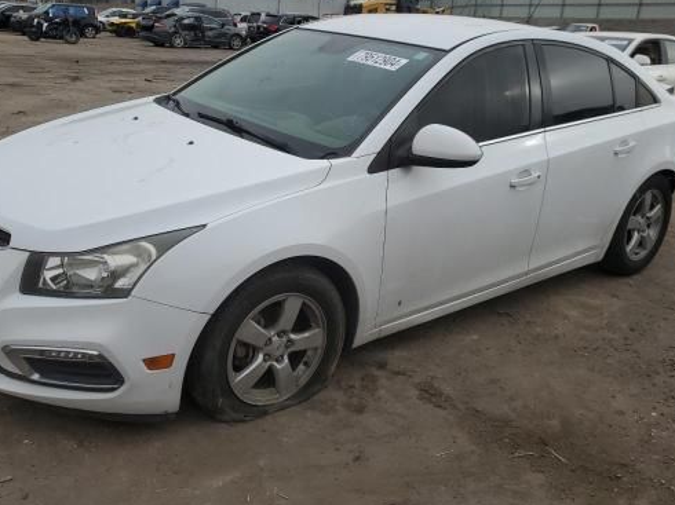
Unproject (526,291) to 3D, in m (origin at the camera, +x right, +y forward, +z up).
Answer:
(1.24, 4.65, -0.25)

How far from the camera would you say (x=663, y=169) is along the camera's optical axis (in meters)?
4.69

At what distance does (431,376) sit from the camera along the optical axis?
139 inches

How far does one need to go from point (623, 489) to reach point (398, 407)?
962 mm

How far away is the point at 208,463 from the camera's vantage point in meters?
2.73

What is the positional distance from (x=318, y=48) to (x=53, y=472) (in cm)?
249

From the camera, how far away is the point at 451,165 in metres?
3.08

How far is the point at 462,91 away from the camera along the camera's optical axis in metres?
3.45

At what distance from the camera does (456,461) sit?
9.53ft

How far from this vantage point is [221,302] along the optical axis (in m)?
2.65

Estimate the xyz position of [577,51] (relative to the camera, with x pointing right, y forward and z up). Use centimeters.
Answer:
(143, 418, 120)

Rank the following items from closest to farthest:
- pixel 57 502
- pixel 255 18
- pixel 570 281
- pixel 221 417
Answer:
pixel 57 502
pixel 221 417
pixel 570 281
pixel 255 18

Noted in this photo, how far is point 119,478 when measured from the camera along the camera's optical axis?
261 cm

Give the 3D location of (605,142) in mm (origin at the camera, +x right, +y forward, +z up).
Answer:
(1583, 4159, 653)

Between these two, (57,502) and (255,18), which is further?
(255,18)

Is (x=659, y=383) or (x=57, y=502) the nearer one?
(x=57, y=502)

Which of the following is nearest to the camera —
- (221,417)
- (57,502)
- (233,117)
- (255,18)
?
(57,502)

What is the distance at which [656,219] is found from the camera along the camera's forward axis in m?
4.97

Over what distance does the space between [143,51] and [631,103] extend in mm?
23351

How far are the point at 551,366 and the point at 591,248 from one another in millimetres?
1053

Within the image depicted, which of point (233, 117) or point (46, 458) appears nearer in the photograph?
point (46, 458)

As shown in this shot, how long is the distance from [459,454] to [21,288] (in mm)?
1841

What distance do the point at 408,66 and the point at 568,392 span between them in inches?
70.3
